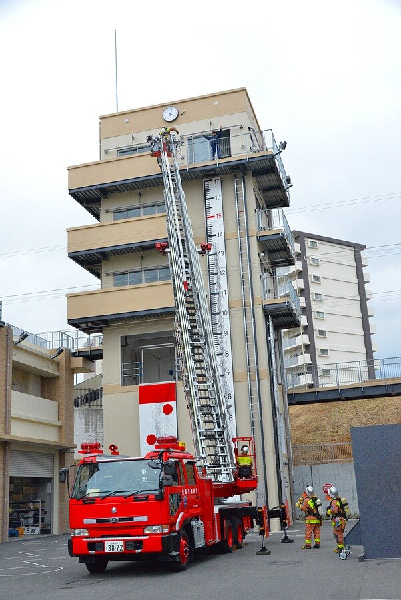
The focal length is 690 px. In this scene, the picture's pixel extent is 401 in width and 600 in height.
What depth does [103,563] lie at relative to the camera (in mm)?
15156

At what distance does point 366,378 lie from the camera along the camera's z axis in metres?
55.3

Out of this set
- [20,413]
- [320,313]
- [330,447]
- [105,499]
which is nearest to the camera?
[105,499]

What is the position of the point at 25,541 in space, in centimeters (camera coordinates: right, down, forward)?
(-727, 1006, 2853)

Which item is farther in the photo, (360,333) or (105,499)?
(360,333)

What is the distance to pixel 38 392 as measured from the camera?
3484 centimetres

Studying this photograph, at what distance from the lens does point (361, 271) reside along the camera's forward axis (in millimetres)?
76750

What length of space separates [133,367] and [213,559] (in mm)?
17973

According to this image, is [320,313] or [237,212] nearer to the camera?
[237,212]

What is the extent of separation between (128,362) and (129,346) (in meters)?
0.79

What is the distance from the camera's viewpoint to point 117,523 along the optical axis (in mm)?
13930

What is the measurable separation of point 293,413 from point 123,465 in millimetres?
46708

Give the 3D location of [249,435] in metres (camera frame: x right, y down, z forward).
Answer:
(2.09, 5.72, 29.05)

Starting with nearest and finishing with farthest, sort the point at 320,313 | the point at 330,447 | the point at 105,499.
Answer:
the point at 105,499 → the point at 330,447 → the point at 320,313

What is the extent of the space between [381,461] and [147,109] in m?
24.9

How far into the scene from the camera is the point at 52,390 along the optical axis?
35031mm

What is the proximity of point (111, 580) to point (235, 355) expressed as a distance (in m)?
16.9

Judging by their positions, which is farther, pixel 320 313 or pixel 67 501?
pixel 320 313

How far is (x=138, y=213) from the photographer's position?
111ft

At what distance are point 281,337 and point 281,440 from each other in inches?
242

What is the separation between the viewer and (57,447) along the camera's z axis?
33.9m

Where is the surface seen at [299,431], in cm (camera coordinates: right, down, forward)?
(773, 1024, 5331)

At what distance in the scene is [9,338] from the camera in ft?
98.5
